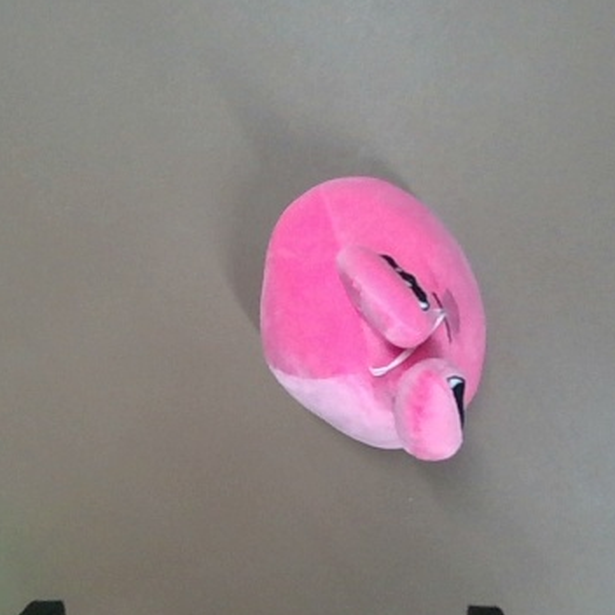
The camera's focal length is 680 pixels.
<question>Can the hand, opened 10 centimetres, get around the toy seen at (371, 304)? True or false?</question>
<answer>False</answer>
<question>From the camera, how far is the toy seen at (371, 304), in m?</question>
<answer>Around 0.34 metres</answer>
